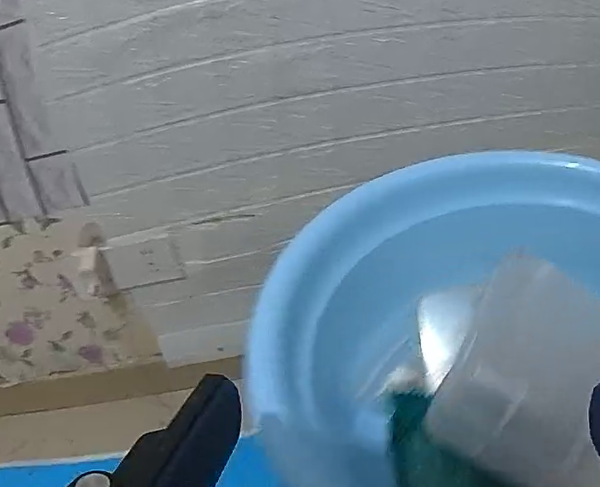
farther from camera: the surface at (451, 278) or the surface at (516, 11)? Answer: The surface at (516, 11).
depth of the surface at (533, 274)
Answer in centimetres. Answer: It's 18.6 cm away.
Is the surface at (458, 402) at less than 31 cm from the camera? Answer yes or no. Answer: yes
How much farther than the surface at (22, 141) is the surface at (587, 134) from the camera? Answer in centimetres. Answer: The surface at (587, 134) is 10.1 cm farther back.
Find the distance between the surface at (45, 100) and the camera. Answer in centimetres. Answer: The camera is 59.9 cm from the surface at (45, 100).
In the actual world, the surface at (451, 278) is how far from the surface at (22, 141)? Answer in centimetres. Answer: Roughly 61.4 cm in a straight line.
